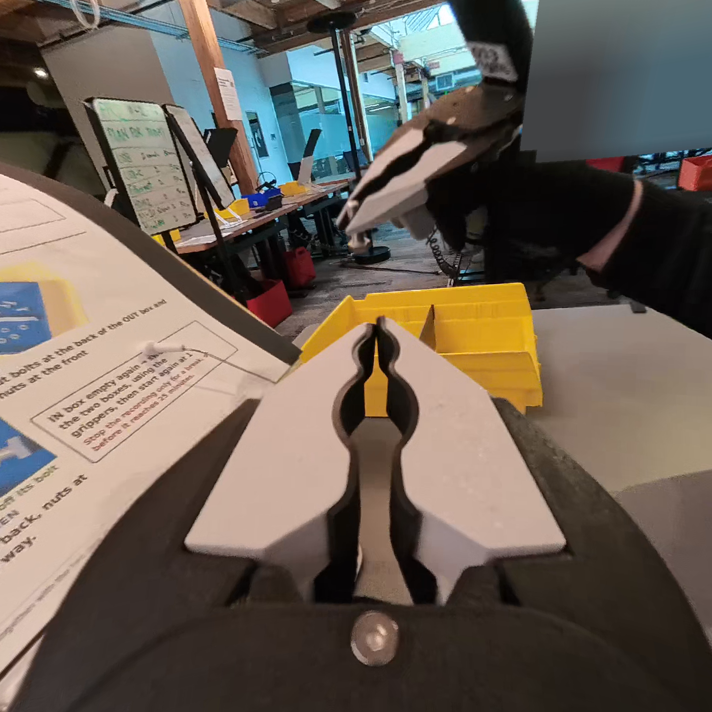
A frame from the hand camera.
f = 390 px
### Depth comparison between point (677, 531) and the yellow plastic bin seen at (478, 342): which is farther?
The yellow plastic bin seen at (478, 342) is the farther one.

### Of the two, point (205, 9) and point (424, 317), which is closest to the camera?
Going with point (424, 317).

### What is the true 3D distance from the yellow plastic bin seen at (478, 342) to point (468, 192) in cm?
roughly 34.9cm

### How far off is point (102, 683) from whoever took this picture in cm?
Close to 4.6cm.

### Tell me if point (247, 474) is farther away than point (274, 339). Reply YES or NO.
NO

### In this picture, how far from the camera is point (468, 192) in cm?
30.7cm from the camera.

